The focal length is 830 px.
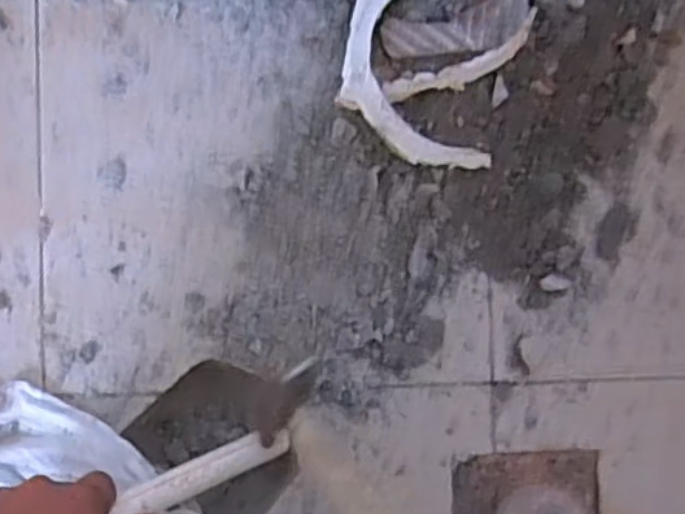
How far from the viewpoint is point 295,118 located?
0.570 meters

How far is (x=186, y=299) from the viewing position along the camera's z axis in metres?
0.549

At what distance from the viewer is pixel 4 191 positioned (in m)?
0.546

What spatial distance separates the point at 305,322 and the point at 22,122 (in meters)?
0.231

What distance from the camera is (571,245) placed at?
578mm

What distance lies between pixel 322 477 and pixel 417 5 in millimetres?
333

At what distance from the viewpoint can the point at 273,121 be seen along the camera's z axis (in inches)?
22.41

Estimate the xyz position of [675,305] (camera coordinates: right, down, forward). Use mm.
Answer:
(234, 35, 586)

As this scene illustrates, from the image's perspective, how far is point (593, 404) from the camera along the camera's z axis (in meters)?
0.572

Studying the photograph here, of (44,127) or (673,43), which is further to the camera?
(673,43)

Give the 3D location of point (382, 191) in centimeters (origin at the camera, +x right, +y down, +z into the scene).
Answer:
(2.6, -4.3, 56.3)

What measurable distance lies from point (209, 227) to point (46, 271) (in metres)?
0.112

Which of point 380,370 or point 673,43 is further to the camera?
point 673,43

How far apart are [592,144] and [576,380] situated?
16.5 cm

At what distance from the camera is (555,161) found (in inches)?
22.78

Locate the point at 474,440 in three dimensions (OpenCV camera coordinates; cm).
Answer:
(9.0, 12.6, 55.8)

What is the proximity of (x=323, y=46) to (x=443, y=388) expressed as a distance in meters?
0.249

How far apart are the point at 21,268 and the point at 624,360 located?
1.362 feet

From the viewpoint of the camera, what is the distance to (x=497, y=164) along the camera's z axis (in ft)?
1.867

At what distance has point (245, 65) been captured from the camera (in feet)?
1.885
